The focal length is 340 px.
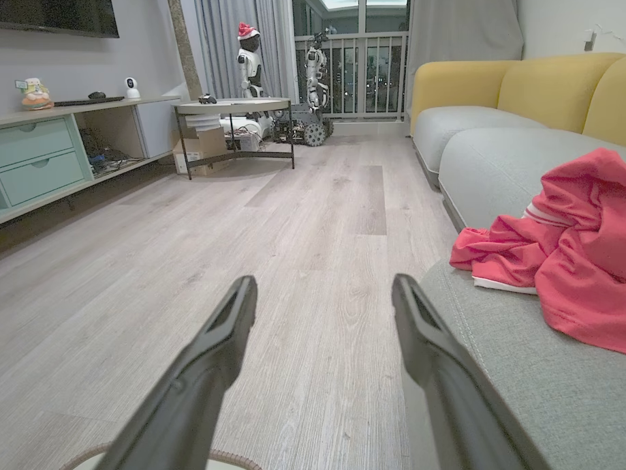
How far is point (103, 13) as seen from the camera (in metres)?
2.171

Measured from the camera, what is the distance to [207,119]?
244.8 cm

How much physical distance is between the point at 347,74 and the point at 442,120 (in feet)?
7.166

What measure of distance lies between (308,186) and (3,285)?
1.462 metres

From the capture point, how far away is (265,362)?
0.809m

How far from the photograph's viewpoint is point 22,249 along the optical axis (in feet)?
4.864

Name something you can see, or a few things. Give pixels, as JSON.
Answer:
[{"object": "small round table", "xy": [234, 116]}]

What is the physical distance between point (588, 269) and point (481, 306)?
0.115 meters

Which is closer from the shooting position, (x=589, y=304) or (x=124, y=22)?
(x=589, y=304)

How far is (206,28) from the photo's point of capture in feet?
11.271

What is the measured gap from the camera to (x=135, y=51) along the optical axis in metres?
2.561

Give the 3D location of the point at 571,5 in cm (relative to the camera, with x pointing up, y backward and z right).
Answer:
(152.6, -214.1, 171.4)

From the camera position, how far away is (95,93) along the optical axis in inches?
81.34

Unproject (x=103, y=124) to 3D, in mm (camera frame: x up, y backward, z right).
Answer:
(691, -2143, -1309)

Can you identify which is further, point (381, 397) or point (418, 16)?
point (418, 16)

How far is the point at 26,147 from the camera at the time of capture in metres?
1.409

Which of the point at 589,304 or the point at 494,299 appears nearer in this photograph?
the point at 589,304

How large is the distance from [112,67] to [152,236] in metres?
1.586
